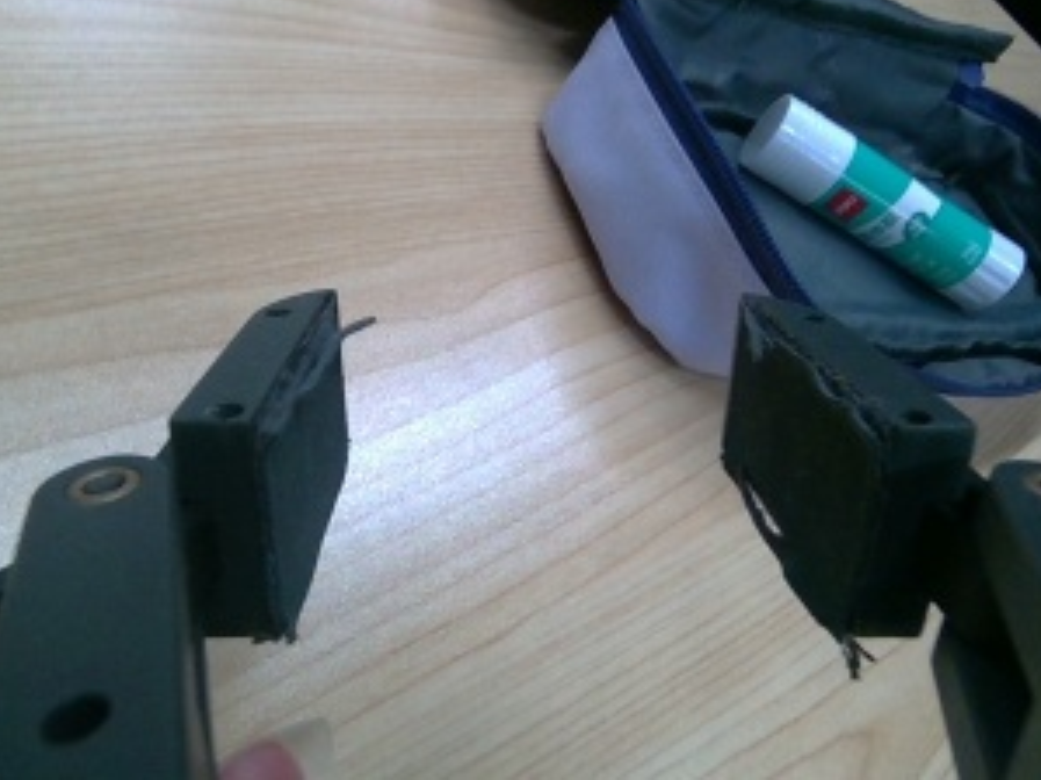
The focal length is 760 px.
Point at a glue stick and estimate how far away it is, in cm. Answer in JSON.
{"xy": [805, 154], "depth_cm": 23.3}
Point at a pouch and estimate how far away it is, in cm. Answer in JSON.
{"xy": [739, 29], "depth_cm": 25.2}
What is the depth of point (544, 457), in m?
0.17
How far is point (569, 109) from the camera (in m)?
0.21
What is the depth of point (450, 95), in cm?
21.5
